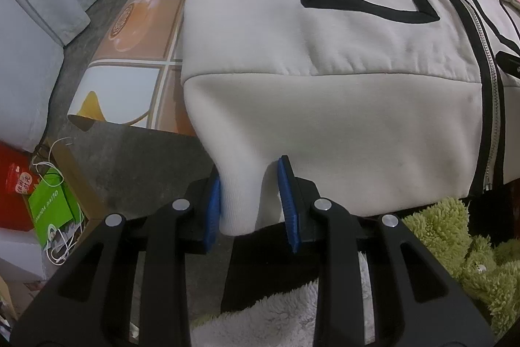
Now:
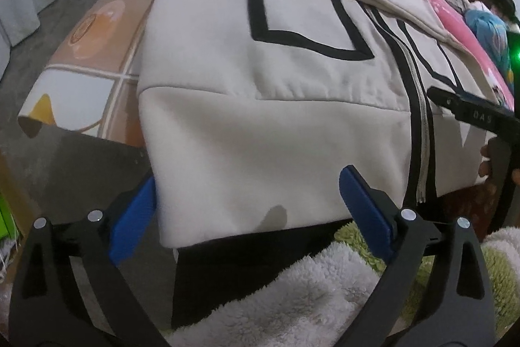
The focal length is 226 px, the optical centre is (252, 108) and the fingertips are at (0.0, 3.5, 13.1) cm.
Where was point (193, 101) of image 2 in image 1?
[242, 84]
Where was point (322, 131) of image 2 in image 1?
[384, 110]
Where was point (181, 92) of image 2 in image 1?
[228, 75]
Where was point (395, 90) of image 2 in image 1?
[464, 57]
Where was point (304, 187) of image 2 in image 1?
[366, 174]
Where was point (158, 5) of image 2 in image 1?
out of view
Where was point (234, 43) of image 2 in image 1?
[283, 13]
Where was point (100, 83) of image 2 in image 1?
[145, 73]
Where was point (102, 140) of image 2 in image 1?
[153, 130]
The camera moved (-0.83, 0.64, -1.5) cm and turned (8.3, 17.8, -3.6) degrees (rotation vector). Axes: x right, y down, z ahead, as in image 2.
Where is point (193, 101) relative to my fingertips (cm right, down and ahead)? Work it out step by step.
Same point in image 1: (242, 84)
Lens distortion: small
With the camera's turn undone = (242, 84) rotated by (-8.3, -17.8, 3.6) degrees = (169, 114)
Disparity in x = 169 − 193 = -24 px
Pixels from centre = 169 − 252 = -83 px
Depth = (focal length × move right − pixels from centre × move ahead) ÷ disparity = (226 × (-0.83) − (-83) × (-1.5)) ÷ (-24) = (-187.58 − 124.5) ÷ (-24) = -312.08 ÷ (-24) = 13.0 cm
Right of the camera = (x − centre x) × depth ÷ focal length = (193 − 252) × 13.0 ÷ 226 = -3.4 cm
Down from the camera = (y − centre y) × depth ÷ focal length = (101 − 108) × 13.0 ÷ 226 = -0.4 cm
Offset = (right, down, depth) − fingertips = (-3.4, -0.4, 13.0) − (0.0, 3.5, 13.1) = (-3.4, -3.9, -0.1) cm
Would closing now pinch that exact spot? no
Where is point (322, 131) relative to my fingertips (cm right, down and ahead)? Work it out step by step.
Same point in image 1: (384, 110)
Lens distortion: too large to triangulate
Depth by eye ≈ 14.3 cm
Right of the camera ≈ 4.6 cm
Down from the camera ≈ 1.6 cm
Offset = (right, down, depth) − fingertips = (4.6, 1.6, 14.3) − (0.0, 3.5, 13.1) = (4.6, -1.9, 1.2) cm
Would closing now pinch that exact spot? no
